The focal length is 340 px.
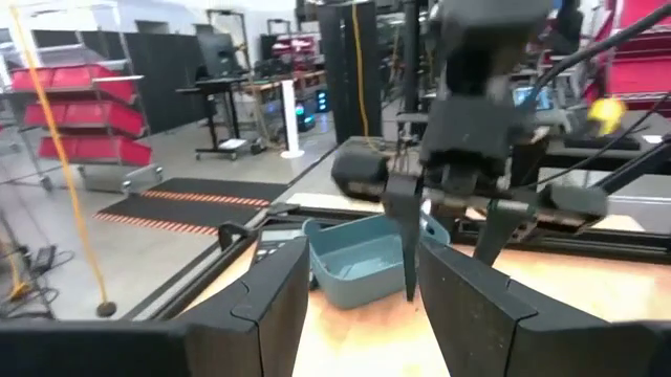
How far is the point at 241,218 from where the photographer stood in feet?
8.927

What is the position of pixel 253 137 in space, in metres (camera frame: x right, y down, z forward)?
(-1.226, -0.781, 4.905)

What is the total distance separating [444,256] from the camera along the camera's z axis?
0.089 meters

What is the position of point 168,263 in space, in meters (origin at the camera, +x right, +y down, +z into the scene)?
(-1.089, 0.459, 2.165)

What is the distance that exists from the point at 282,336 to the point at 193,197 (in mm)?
3416

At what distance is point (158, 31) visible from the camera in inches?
187.77

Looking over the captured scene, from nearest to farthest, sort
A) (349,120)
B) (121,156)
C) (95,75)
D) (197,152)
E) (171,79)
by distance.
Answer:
(95,75)
(121,156)
(349,120)
(197,152)
(171,79)

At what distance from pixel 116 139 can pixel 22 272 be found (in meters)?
1.521

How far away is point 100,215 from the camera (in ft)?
9.756

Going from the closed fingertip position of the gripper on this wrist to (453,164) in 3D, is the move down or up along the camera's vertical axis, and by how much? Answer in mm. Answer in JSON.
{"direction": "up", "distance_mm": 37}

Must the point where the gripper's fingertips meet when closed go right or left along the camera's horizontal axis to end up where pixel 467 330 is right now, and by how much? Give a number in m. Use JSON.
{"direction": "right", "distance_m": 0.019}

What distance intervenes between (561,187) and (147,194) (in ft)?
12.272

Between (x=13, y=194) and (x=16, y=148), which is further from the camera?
(x=16, y=148)

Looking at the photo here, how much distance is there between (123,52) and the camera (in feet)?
12.920

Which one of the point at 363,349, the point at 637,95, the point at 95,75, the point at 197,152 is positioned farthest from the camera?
the point at 197,152

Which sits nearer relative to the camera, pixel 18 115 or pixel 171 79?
pixel 18 115

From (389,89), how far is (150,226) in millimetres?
3840

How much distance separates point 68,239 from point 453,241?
3032 millimetres

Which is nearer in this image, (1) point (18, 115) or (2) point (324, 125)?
(1) point (18, 115)

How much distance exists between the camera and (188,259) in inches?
86.65

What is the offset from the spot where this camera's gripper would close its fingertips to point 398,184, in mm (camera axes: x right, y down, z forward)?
(34, -24, 139)

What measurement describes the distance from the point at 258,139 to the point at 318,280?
14.593 ft

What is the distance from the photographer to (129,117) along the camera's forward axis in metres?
3.394

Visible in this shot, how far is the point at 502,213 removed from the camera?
22.2cm

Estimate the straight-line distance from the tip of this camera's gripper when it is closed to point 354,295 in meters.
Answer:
0.381

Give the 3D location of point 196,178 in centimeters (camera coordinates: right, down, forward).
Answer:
(-154.2, -14.4, 369.2)

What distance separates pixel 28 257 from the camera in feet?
7.598
